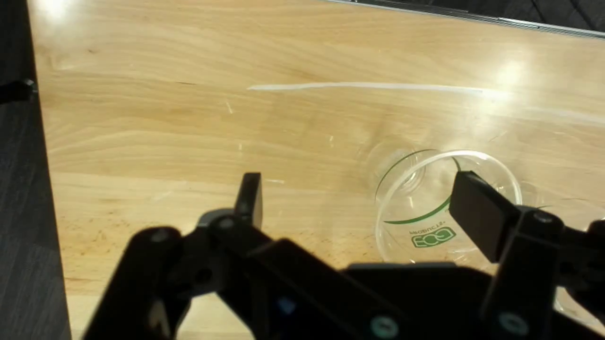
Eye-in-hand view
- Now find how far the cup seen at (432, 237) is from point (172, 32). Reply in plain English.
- The real-world distance between point (172, 32) and the cup seen at (432, 237) is approximately 0.300 m.
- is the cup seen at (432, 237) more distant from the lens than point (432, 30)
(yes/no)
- Yes
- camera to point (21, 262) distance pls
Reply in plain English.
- The image puts point (21, 262) at a depth of 1.268 m.
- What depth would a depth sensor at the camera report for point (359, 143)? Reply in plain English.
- In camera coordinates, point (359, 143) has a depth of 0.308 m.
